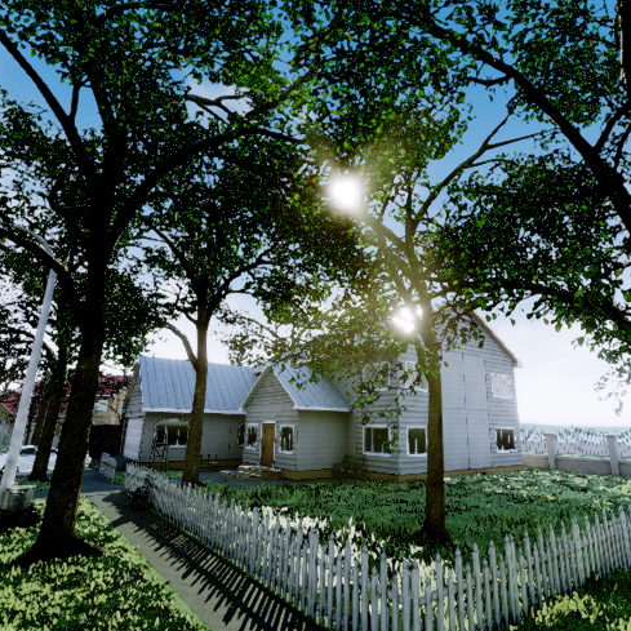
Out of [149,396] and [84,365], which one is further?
[149,396]

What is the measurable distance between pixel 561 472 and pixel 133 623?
23738 mm

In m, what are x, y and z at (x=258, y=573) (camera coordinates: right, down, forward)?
(-0.96, 4.59, 7.52)

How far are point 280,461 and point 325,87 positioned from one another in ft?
60.1

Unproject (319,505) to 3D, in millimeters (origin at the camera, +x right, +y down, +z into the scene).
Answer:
(191, 5965, 13090)

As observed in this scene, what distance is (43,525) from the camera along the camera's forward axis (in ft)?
29.7

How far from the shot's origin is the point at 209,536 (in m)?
9.58

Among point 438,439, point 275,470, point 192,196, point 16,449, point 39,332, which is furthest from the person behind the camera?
point 275,470

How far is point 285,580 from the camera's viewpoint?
22.2 ft

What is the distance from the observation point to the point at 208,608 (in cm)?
641

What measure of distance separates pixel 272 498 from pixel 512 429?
1603 centimetres

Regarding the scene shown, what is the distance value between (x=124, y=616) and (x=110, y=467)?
53.1 ft

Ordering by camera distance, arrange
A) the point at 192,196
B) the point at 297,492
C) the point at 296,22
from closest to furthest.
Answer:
the point at 296,22, the point at 192,196, the point at 297,492

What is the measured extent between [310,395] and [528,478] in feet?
37.4

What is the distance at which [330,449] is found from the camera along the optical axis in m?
20.9

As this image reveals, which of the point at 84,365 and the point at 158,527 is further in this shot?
the point at 158,527

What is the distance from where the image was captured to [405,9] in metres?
5.76

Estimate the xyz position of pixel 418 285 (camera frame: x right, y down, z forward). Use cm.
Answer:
(288, -81, 1111)

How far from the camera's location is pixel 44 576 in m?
8.03

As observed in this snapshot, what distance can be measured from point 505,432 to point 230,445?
16.6 m

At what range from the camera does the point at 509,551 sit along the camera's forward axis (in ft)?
18.7

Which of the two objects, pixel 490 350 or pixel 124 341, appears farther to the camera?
pixel 490 350

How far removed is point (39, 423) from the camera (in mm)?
34651
